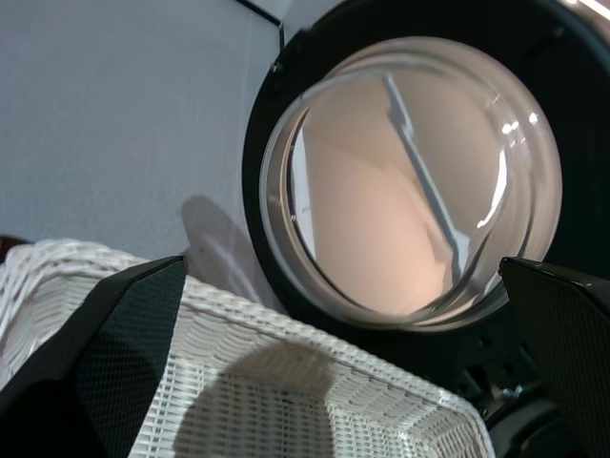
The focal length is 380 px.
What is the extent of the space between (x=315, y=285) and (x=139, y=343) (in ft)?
1.049

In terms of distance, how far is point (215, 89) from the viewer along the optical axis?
3.520 ft

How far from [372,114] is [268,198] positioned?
13.2 cm

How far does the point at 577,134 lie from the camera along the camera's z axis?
274mm

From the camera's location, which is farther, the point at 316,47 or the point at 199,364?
the point at 316,47

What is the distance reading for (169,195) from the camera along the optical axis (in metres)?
0.759

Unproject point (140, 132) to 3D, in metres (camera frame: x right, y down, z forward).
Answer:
(-0.354, -0.222, 0.809)

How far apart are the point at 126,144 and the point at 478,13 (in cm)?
69.3

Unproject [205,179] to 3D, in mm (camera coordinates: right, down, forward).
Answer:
(-220, -123, 844)

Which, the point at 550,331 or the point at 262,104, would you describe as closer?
the point at 550,331

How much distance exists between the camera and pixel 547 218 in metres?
0.297

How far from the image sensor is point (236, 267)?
2.487 feet

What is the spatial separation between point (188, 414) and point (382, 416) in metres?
0.204

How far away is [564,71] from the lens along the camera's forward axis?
26.9 centimetres

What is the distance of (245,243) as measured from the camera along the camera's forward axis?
0.806 m

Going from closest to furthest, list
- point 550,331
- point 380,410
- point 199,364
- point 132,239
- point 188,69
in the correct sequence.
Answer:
point 550,331, point 199,364, point 380,410, point 132,239, point 188,69

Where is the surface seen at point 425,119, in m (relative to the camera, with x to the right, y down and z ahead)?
(0.104, -0.097, 0.317)

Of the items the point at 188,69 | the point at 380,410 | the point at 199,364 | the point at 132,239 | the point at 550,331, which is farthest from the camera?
the point at 188,69

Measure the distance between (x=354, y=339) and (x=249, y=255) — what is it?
0.400m

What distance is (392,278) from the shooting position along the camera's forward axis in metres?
0.361

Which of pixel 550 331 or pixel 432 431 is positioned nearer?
pixel 550 331

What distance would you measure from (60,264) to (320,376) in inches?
8.04

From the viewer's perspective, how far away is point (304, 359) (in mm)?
281
